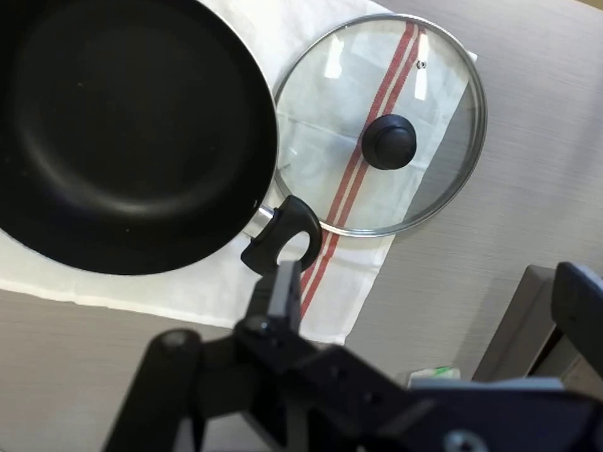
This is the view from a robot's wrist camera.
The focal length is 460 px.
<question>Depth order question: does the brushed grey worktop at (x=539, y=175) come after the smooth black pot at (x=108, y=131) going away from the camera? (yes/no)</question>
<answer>yes</answer>
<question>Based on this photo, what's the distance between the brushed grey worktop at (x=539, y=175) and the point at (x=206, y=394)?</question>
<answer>approximately 552 mm</answer>
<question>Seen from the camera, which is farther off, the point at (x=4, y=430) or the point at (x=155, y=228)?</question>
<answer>the point at (x=4, y=430)</answer>
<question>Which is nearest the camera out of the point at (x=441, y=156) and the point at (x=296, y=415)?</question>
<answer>the point at (x=296, y=415)</answer>
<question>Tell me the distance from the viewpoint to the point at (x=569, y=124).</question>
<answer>approximately 527 mm</answer>
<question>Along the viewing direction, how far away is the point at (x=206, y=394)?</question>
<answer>approximately 110 mm</answer>
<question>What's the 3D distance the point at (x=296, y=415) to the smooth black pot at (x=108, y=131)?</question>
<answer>approximately 433 mm</answer>
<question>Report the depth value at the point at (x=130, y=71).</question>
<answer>approximately 446 mm</answer>
